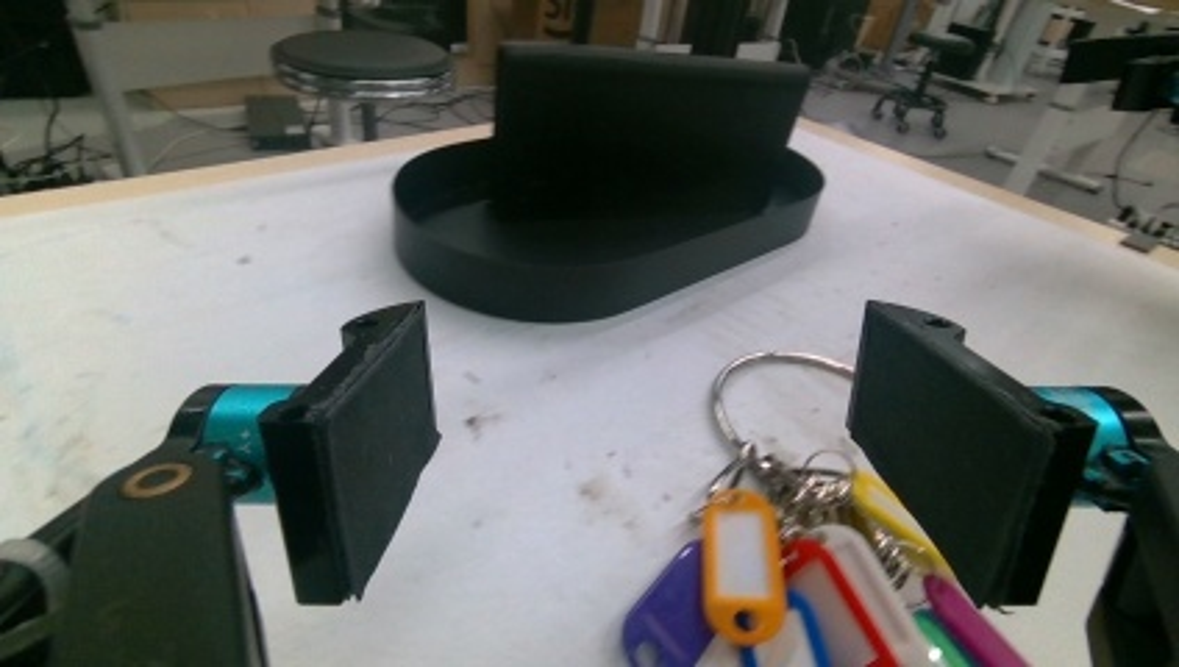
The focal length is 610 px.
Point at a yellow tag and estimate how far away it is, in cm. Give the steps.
Location: (743, 571)
Edge pixels: (704, 566), (779, 566)
Size in the image = 779 − 704 = 75 px
Real size ≈ 2.1 cm
Distance = focal length × real size ÷ size in the image = 610 × 2.1 ÷ 75 = 17.1 cm
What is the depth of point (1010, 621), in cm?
18.4
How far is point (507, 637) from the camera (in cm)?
16.2
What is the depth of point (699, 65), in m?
0.334
